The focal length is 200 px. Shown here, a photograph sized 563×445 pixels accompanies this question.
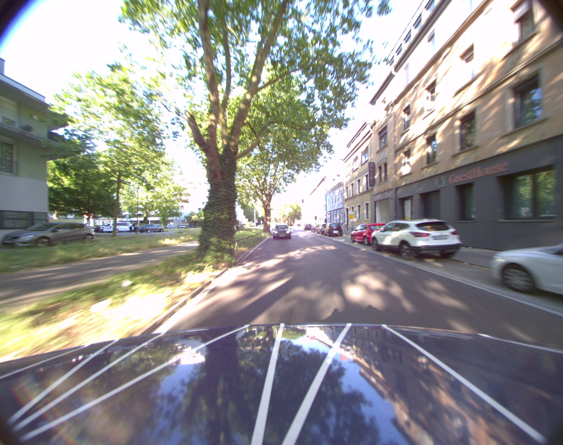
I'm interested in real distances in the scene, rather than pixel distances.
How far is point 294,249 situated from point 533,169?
1048 centimetres

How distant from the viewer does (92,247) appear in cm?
1007

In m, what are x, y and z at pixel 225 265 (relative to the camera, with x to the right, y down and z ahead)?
(-2.01, 1.43, 6.91)

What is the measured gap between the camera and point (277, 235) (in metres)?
18.8

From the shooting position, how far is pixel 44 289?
438 centimetres

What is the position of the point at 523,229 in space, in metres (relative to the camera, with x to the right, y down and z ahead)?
(9.49, 0.21, 7.79)

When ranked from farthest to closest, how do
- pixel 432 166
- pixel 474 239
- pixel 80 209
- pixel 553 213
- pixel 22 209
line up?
pixel 80 209 → pixel 22 209 → pixel 432 166 → pixel 474 239 → pixel 553 213

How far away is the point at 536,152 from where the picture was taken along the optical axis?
739 centimetres

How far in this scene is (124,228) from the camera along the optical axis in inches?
1428

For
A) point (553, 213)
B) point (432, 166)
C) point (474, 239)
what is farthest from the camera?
point (432, 166)

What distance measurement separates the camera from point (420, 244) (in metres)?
7.24

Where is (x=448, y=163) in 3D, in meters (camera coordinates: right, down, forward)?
(9.58, -3.55, 11.43)

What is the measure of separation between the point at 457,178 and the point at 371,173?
9.95m

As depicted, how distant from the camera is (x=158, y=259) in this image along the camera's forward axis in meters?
8.17

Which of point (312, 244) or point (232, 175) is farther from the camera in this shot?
point (312, 244)

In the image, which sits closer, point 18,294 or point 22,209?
point 18,294

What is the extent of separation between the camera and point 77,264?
22.3 ft

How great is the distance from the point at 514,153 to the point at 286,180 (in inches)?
1149

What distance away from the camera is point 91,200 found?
68.8ft

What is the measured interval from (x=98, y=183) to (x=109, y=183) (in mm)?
4991

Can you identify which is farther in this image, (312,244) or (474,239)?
(312,244)

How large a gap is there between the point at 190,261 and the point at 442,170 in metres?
14.5

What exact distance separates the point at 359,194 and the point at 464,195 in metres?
14.5
